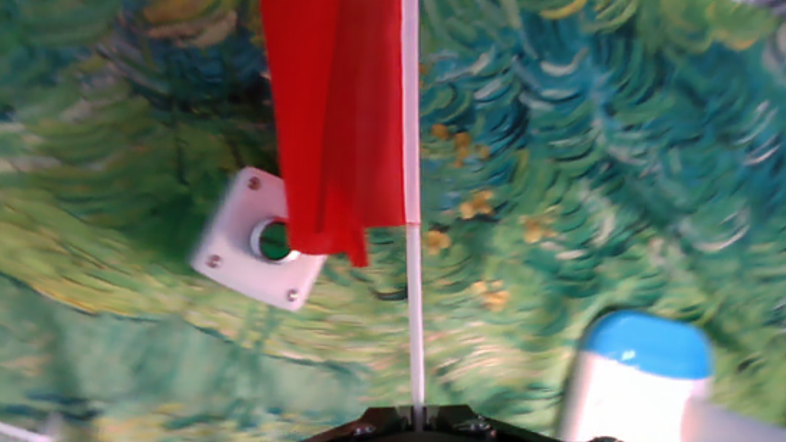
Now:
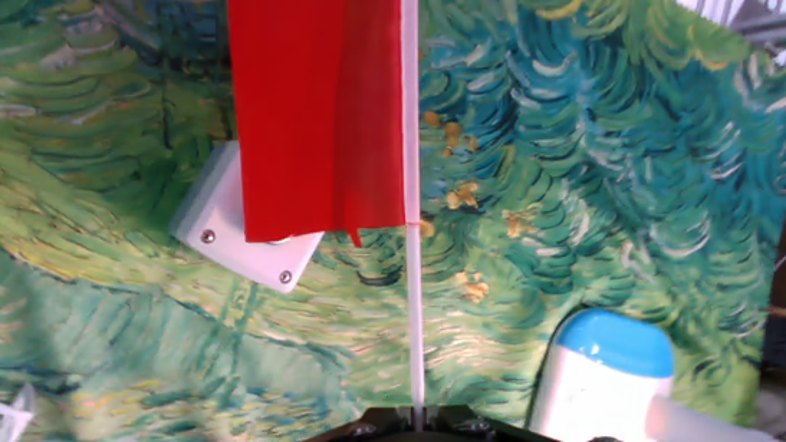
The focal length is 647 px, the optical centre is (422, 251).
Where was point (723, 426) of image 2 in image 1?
[763, 427]
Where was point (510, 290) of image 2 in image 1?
[532, 297]
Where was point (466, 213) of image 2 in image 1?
[481, 221]
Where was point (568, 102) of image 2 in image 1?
[582, 100]
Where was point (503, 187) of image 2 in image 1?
[519, 192]
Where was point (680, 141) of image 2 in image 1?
[708, 128]
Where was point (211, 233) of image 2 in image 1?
[217, 258]
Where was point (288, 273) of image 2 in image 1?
[293, 291]
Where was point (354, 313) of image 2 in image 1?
[371, 329]
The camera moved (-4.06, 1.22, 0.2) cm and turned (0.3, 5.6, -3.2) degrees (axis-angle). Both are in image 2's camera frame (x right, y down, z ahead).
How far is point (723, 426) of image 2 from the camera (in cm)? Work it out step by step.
Match in image 1: (763, 427)
Lens distortion: small
With the camera's turn undone = (763, 427) rotated by (-0.3, -5.6, 3.2) degrees = (677, 439)
Disparity in x = 677 − 723 = -46 px
Pixels from centre = 677 − 422 = 255 px
Depth = (focal length × move right − pixels from centre × move ahead) ÷ disparity = (647 × (-4.06) − 255 × 0.2) ÷ (-46) = (-2626.82 − 51) ÷ (-46) = -2677.82 ÷ (-46) = 58.2 cm
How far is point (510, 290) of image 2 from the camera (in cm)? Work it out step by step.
Match in image 1: (532, 297)
Lens distortion: small
With the camera's turn undone = (532, 297) rotated by (-0.3, -5.6, 3.2) degrees = (465, 304)
Disparity in x = 465 − 510 = -45 px
Pixels from centre = 465 − 422 = 43 px
Depth = (focal length × move right − pixels from centre × move ahead) ÷ disparity = (647 × (-4.06) − 43 × 0.2) ÷ (-45) = (-2626.82 − 8.6) ÷ (-45) = -2635.42 ÷ (-45) = 58.6 cm
